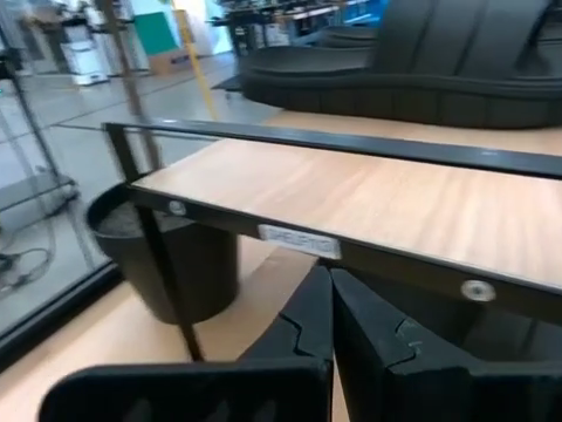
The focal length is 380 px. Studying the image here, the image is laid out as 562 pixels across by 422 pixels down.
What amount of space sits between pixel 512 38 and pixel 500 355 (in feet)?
0.625

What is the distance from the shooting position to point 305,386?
0.035 meters

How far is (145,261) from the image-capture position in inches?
10.60

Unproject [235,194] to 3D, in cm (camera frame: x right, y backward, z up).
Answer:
(-2.0, -17.2, 0.8)

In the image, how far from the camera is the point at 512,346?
0.243 m

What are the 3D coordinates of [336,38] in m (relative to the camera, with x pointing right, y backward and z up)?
(0.053, -0.358, 0.164)

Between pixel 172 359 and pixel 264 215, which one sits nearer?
pixel 264 215

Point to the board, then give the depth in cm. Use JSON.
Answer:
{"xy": [409, 211], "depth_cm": 14.5}

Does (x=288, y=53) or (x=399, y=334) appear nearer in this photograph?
(x=399, y=334)

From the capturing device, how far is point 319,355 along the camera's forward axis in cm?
6.0

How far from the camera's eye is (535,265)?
11.5 centimetres

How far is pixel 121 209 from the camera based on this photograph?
327 millimetres

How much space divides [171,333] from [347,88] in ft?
0.760

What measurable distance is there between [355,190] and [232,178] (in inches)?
2.37

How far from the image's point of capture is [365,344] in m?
0.070

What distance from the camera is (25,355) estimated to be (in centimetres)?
31.3

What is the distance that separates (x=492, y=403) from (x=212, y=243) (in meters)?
0.255
